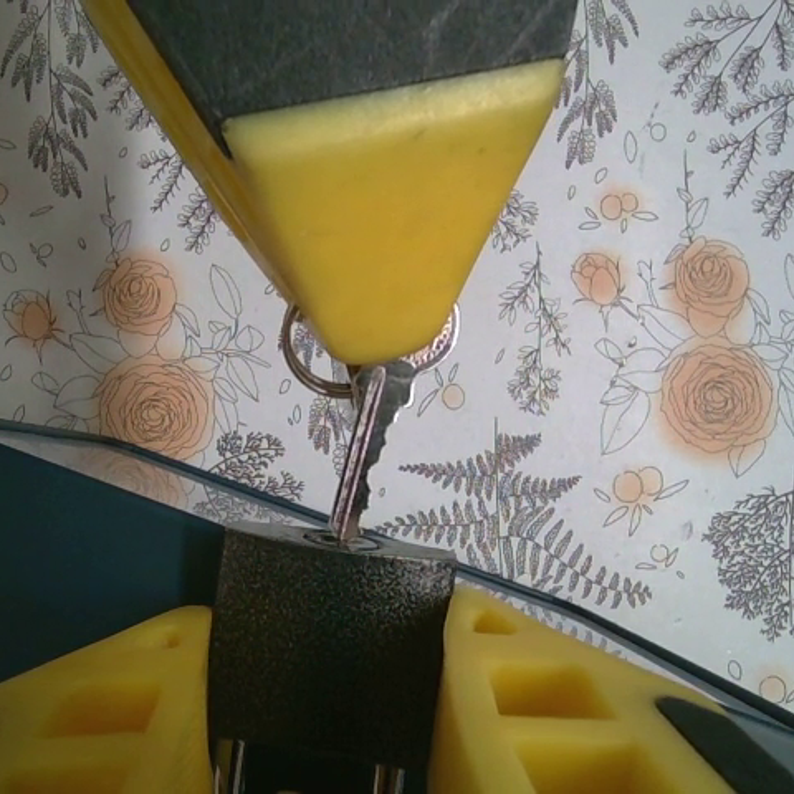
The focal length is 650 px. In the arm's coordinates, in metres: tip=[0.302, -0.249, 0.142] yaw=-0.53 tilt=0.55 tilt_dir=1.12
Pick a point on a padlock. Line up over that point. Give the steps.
Padlock: pixel (331, 662)
Spot straight below the gripper: (319, 633)
Gap right in the picture ≈ 0.001 m
Gap up in the picture ≈ 0.000 m
Picture right, in the arm's axes = (cos(yaw), sin(yaw)) = (cos(-0.53), sin(-0.53)) = (0.863, -0.506)
Picture up, in the arm's axes = (-sin(yaw), cos(yaw)) = (0.506, 0.863)
Move = gap right · picture right + gap up · picture up = 0.001 · (0.863, -0.506) + 0.000 · (0.506, 0.863) = (0.001, -0.001) m
Target = tip + move = (0.302, -0.249) + (0.001, -0.001) = (0.303, -0.250) m
Length of the move = √(0.001² + (-0.001)²) = 0.001 m
Lined up to begin with (within 0.02 m)? 0.001 < 0.02, so yes
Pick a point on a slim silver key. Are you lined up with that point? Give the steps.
Slim silver key: pixel (363, 455)
Spot straight below the gripper: (319, 633)
Gap right in the picture ≈ 0.007 m
Gap up in the picture ≈ 0.026 m
Picture right, in the arm's axes = (cos(yaw), sin(yaw)) = (cos(-0.53), sin(-0.53)) = (0.863, -0.506)
Picture up, in the arm's axes = (-sin(yaw), cos(yaw)) = (0.506, 0.863)
Move = gap right · picture right + gap up · picture up = 0.007 · (0.863, -0.506) + 0.026 · (0.506, 0.863) = (0.019, 0.019) m
Target = tip + move = (0.302, -0.249) + (0.019, 0.019) = (0.321, -0.230) m
Length of the move = √(0.019² + 0.019²) = 0.027 m
Lined up (within 0.02 m)? 0.027 ≥ 0.02, so no
